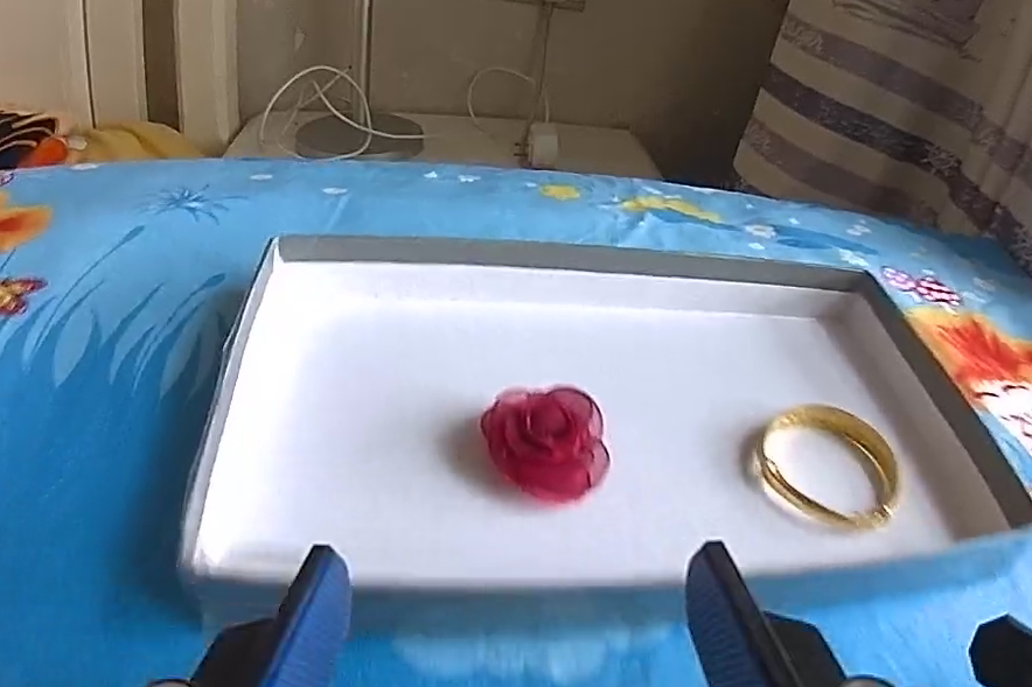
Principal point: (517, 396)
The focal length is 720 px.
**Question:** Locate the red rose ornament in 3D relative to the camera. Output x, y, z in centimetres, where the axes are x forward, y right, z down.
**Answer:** 23.6, 0.8, 2.0

